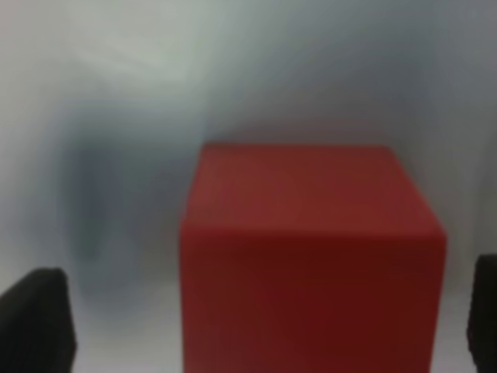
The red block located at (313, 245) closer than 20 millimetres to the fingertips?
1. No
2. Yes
1
